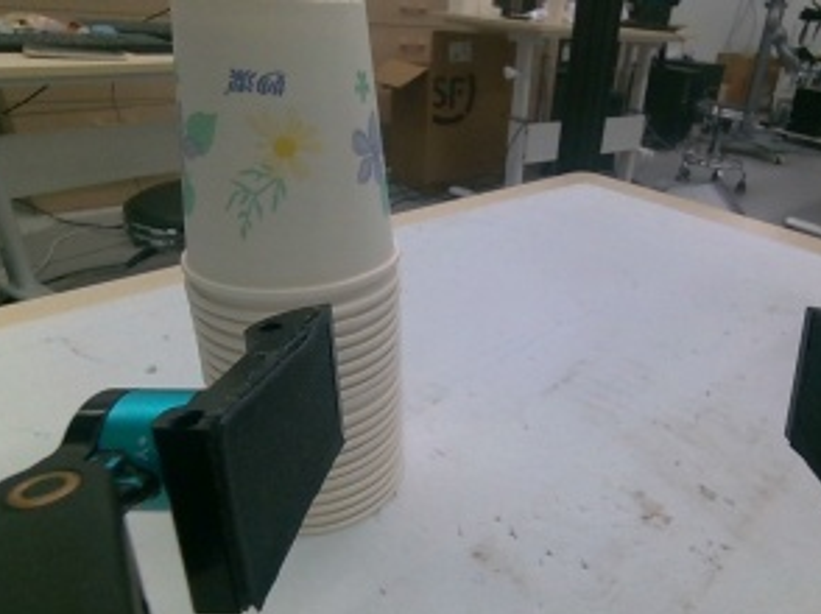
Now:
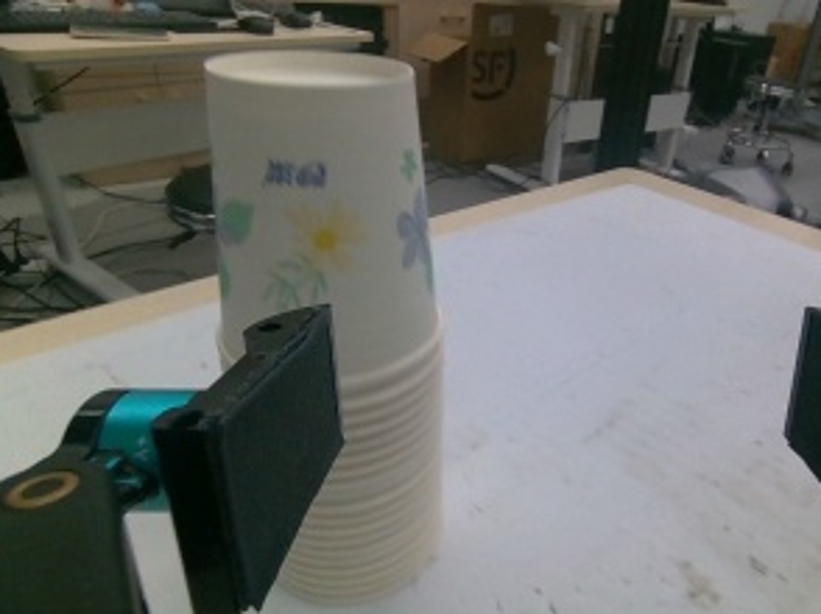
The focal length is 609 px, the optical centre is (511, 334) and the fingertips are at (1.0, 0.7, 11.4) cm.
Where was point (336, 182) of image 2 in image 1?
[294, 91]
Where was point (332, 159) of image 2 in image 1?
[291, 68]
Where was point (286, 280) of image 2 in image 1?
[248, 187]
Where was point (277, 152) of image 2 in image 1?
[238, 61]
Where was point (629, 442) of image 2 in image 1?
[585, 394]
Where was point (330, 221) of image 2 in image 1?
[289, 129]
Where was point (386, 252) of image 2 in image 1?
[342, 164]
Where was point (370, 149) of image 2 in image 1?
[326, 62]
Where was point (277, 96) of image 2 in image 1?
[238, 7]
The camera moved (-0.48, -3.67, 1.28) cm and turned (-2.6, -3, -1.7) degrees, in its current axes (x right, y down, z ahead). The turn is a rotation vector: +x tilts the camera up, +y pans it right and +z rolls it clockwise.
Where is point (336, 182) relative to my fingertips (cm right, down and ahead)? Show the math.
In image 1: (294, 91)
Lens distortion: small
Corrected for the turn = (294, 91) rotated by (2.6, 3, 1.7) degrees = (333, 57)
Shift in y = 57 − 182 = -125 px
Pixels from centre = 57 − 334 = -277 px
Depth = (focal length × move down − pixels from centre × move ahead) ÷ shift = (609 × (-3.67) − (-277) × 1.28) ÷ (-125) = (-2235.03 − (-354.56)) ÷ (-125) = -1880.47 ÷ (-125) = 15.0 cm
Right of the camera = (x − centre x) × depth ÷ focal length = (336 − 511) × 15.0 ÷ 609 = -4.3 cm
Down from the camera = (y − centre y) × depth ÷ focal length = (182 − 334) × 15.0 ÷ 609 = -3.7 cm
From the fingertips = (right, down, depth) − fingertips = (-4.3, -3.7, 15.0) − (1.0, 0.7, 11.4) = (-5.3, -4.4, 3.6) cm
Between the fingers? no
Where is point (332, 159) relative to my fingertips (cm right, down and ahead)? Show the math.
In image 1: (291, 68)
Lens distortion: small
Corrected for the turn = (291, 68) rotated by (2.6, 3, 1.7) degrees = (331, 33)
Shift in y = 33 − 159 = -126 px
Pixels from centre = 33 − 334 = -301 px
Depth = (focal length × move down − pixels from centre × move ahead) ÷ shift = (609 × (-3.67) − (-301) × 1.28) ÷ (-126) = (-2235.03 − (-385.28)) ÷ (-126) = -1849.75 ÷ (-126) = 14.7 cm
Right of the camera = (x − centre x) × depth ÷ focal length = (332 − 511) × 14.7 ÷ 609 = -4.3 cm
Down from the camera = (y − centre y) × depth ÷ focal length = (159 − 334) × 14.7 ÷ 609 = -4.2 cm
From the fingertips = (right, down, depth) − fingertips = (-4.3, -4.2, 14.7) − (1.0, 0.7, 11.4) = (-5.3, -4.9, 3.3) cm
Between the fingers? no
